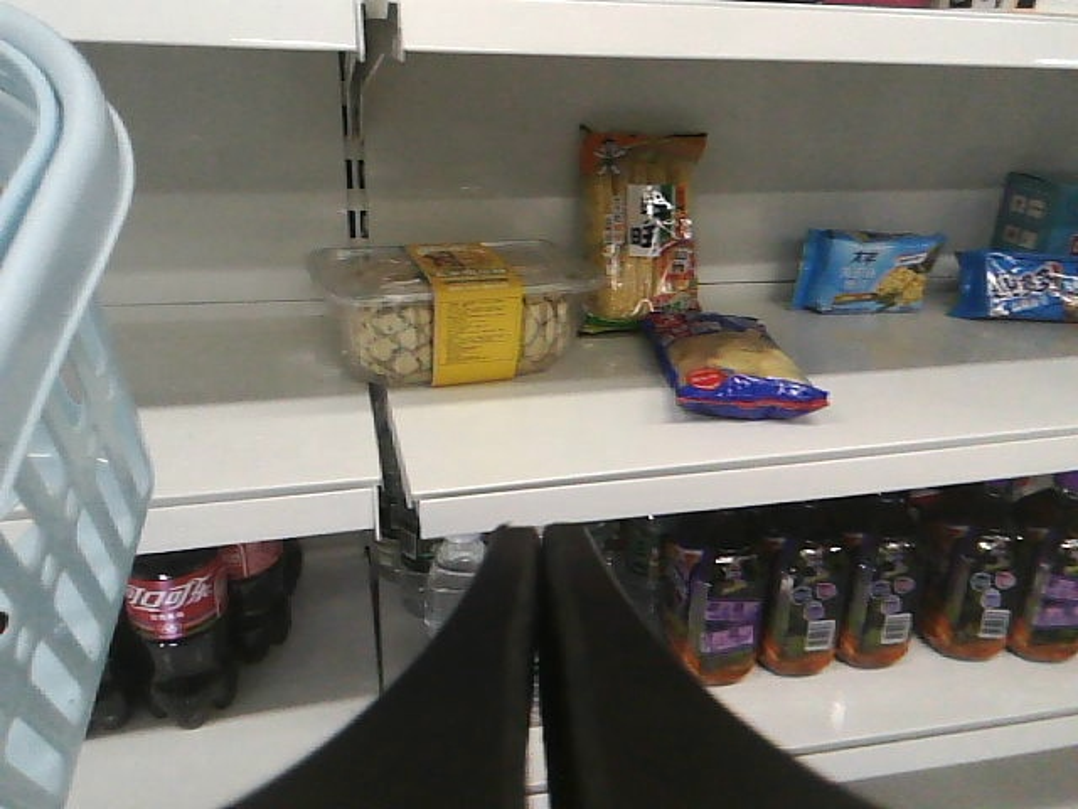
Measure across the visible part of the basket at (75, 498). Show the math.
Real span: about 16.1 cm
Endpoints: (75, 51), (75, 762)
Span in pixels = 762 - 51 = 711 px
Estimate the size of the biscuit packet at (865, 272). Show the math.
Real span: about 13.8 cm
Endpoints: (799, 269), (927, 275)
Span in pixels = sqrt((927 - 799)^2 + (275 - 269)^2) = 128 px
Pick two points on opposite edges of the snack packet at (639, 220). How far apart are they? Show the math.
Real span: about 18.9 cm
Endpoints: (635, 328), (643, 136)
Span in pixels = sqrt((643 - 635)^2 + (328 - 136)^2) = 192 px
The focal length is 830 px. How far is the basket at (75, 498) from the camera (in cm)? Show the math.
Distance from the camera = focal length * real span / span in pixels = 830 * 16.1 / 711 = 18.8 cm
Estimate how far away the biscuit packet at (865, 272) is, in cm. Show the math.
Distance from the camera = focal length * real span / span in pixels = 830 * 13.8 / 128 = 89.5 cm
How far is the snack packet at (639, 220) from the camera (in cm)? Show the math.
Distance from the camera = focal length * real span / span in pixels = 830 * 18.9 / 192 = 81.7 cm
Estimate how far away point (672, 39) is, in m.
0.463
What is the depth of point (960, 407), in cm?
69.9
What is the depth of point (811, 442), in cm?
62.5
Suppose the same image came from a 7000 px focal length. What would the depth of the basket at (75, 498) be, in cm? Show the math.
Distance from the camera = focal length * real span / span in pixels = 7000 * 16.1 / 711 = 158.5 cm
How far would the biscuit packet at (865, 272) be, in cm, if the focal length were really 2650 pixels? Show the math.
Distance from the camera = focal length * real span / span in pixels = 2650 * 13.8 / 128 = 285.7 cm
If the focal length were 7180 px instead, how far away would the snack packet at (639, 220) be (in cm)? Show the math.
Distance from the camera = focal length * real span / span in pixels = 7180 * 18.9 / 192 = 706.8 cm
